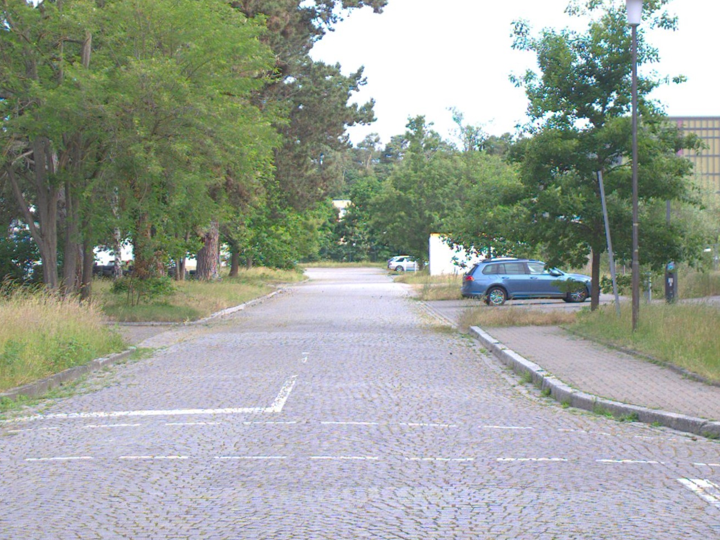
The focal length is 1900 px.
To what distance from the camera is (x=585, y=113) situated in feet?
131

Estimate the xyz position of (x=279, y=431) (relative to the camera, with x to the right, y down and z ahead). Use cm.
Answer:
(-68, 135, 1608)

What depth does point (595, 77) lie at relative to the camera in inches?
1645

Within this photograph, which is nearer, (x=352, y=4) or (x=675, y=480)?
(x=675, y=480)

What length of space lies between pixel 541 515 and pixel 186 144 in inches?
1226

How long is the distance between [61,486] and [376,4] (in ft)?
149

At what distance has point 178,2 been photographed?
138ft

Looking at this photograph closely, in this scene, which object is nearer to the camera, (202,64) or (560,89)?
(560,89)

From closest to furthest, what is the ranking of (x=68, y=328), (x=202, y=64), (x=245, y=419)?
1. (x=245, y=419)
2. (x=68, y=328)
3. (x=202, y=64)

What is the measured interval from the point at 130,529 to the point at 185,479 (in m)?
2.39

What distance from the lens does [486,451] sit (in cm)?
1455

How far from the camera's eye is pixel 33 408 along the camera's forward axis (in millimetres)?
19778

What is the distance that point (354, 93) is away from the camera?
78.5 meters

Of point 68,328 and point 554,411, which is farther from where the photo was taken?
point 68,328

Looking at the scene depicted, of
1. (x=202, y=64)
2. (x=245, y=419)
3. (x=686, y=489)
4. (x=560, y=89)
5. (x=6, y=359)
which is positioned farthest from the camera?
(x=202, y=64)

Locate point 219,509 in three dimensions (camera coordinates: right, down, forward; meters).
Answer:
(-0.82, 1.39, 11.12)

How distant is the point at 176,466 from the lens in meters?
13.4

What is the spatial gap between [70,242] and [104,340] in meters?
19.3

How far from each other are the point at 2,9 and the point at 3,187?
23.6ft

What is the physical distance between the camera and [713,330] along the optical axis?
2831 cm

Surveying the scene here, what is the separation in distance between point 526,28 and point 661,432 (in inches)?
990

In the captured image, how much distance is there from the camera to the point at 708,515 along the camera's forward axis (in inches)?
445

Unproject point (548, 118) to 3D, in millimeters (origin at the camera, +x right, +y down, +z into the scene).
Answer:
(3976, -3176, 40166)
